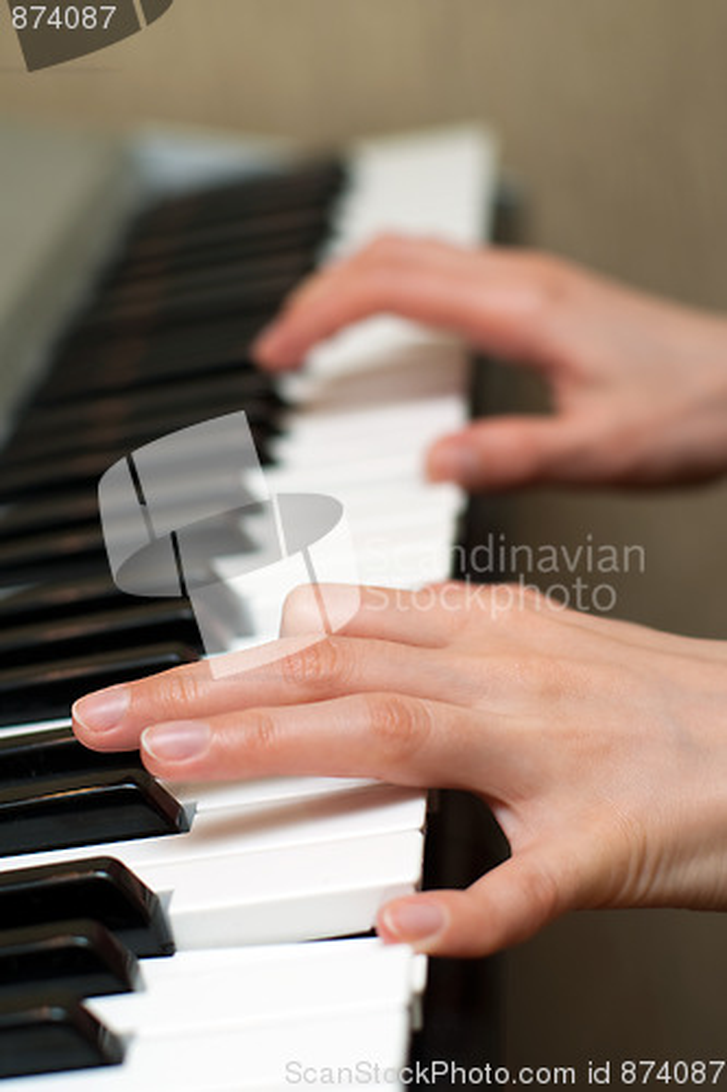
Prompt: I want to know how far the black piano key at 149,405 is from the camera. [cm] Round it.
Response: 63 cm

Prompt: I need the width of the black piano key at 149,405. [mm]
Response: 11 mm

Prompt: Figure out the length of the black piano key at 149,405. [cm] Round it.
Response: 9 cm

